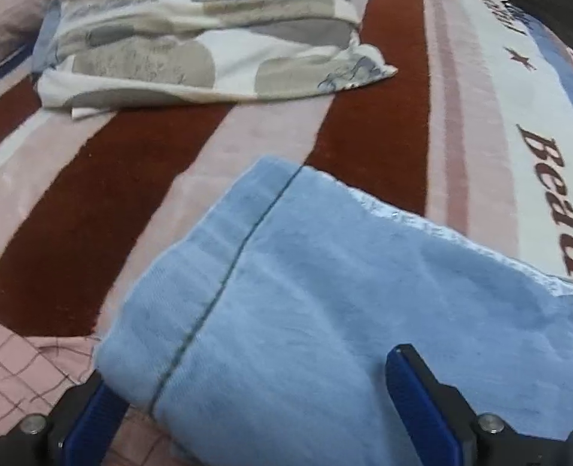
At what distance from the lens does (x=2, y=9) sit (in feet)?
0.849

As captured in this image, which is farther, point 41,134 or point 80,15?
point 80,15

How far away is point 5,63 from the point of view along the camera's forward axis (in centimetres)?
28.3

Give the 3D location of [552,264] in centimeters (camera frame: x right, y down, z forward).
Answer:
(18.1, 1.9, 20.0)

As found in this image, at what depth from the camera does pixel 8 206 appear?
173 millimetres

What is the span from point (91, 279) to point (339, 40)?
0.269 meters

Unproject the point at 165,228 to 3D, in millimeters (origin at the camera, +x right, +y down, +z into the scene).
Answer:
(-60, -3, 176)

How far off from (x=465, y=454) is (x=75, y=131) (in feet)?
0.866

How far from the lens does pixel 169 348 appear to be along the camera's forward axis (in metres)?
0.095

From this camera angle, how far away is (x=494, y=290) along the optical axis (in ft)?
0.493

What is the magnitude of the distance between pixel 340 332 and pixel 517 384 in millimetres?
86

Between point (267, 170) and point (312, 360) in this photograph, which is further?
point (267, 170)

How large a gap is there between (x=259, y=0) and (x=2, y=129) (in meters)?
0.239

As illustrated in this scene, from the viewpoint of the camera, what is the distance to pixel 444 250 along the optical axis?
0.156 metres

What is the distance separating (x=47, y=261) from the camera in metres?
0.158

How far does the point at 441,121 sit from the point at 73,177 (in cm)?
26.4

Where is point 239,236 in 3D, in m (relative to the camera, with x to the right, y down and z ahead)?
(-0.017, 0.001, 0.131)

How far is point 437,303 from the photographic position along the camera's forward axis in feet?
0.468

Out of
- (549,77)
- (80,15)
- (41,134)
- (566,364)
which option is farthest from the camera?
(549,77)

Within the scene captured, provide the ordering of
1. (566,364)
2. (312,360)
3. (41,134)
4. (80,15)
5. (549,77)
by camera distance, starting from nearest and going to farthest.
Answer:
(312,360) → (566,364) → (41,134) → (80,15) → (549,77)

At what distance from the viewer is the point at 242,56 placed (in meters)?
0.254

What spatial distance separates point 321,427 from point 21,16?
465mm

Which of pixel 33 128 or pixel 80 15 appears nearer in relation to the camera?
pixel 33 128
